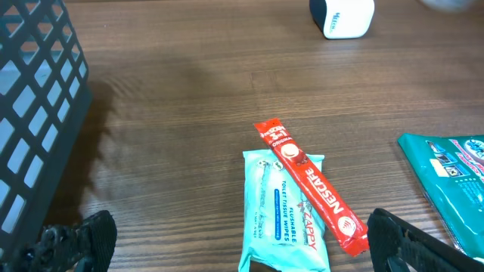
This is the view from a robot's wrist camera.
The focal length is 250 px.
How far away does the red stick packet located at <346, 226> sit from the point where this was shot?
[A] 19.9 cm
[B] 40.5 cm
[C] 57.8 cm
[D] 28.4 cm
A
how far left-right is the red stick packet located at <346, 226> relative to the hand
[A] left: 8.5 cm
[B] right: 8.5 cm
B
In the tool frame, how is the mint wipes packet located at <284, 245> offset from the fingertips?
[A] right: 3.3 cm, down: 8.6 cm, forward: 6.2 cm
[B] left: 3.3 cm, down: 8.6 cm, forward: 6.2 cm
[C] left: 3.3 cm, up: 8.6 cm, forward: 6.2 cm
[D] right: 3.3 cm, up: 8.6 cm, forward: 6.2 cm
A
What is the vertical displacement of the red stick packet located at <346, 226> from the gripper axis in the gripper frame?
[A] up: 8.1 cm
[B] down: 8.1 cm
B
